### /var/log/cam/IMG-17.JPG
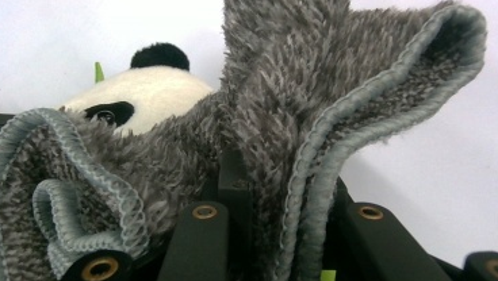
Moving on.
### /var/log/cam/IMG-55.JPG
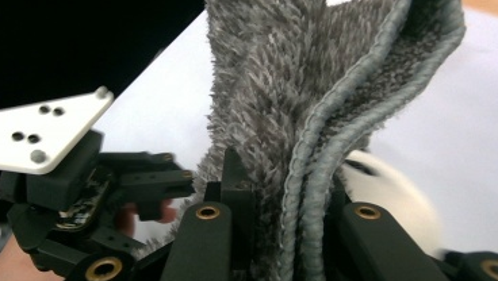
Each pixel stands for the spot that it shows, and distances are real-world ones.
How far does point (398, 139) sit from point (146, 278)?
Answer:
9.7 inches
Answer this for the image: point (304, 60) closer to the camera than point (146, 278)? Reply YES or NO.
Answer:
NO
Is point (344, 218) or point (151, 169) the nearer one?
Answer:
point (344, 218)
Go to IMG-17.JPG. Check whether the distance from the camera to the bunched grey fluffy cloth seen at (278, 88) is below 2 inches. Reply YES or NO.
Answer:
NO
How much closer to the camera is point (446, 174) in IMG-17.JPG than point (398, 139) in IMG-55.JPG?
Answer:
2.8 inches
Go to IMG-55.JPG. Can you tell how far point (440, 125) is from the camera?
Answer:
9.7 inches
